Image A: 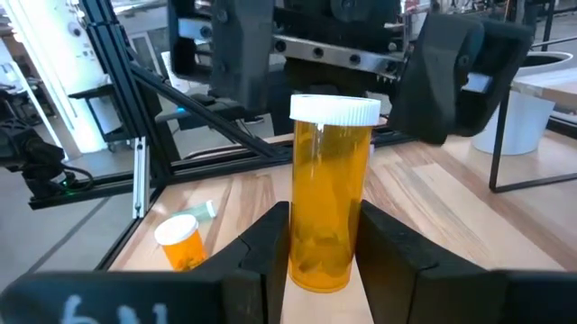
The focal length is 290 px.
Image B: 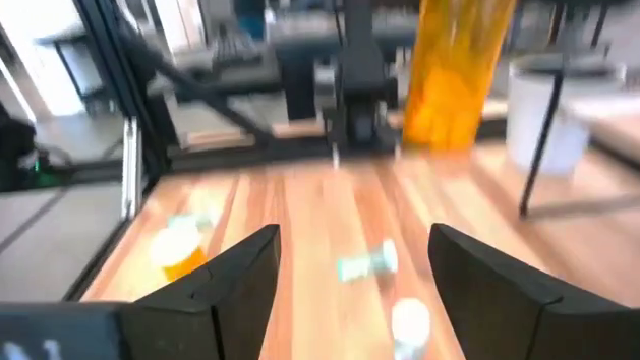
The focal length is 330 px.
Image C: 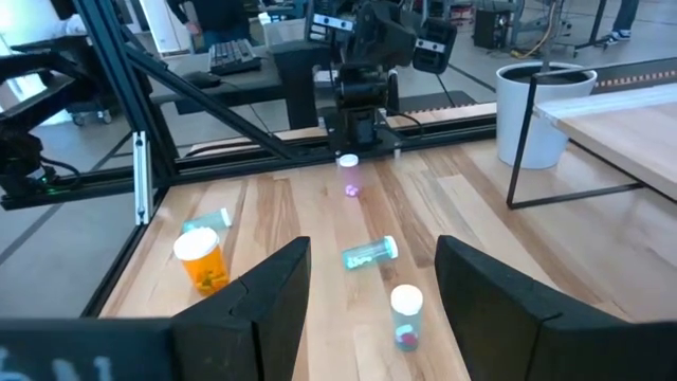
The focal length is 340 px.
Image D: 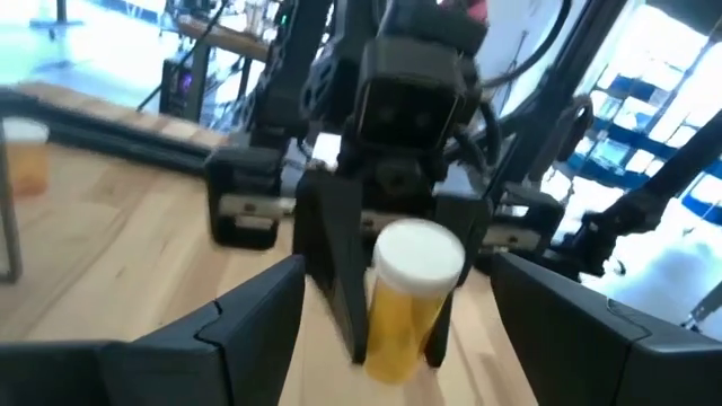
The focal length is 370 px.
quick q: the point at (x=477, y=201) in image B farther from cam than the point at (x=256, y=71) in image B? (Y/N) N
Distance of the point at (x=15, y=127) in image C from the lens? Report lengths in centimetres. About 56.0 centimeters from the camera.
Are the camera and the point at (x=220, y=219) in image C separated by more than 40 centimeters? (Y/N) Y
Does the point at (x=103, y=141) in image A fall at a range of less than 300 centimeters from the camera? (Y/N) N
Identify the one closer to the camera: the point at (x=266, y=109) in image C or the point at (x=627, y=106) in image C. That would be the point at (x=627, y=106) in image C.
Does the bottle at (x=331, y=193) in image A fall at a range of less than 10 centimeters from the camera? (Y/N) Y
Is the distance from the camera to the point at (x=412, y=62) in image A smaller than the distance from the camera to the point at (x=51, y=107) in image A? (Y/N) Y
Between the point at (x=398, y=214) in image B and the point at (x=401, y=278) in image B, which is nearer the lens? Pretty sure it's the point at (x=401, y=278) in image B.
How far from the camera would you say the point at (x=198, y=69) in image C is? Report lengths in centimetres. The camera is 102.4 centimeters from the point at (x=198, y=69) in image C.
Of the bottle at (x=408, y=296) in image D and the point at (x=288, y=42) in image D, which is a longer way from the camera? Looks like the point at (x=288, y=42) in image D.
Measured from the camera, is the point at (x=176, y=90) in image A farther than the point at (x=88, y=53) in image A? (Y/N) N
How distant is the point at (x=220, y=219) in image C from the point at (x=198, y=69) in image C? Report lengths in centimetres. ~72.4 centimeters
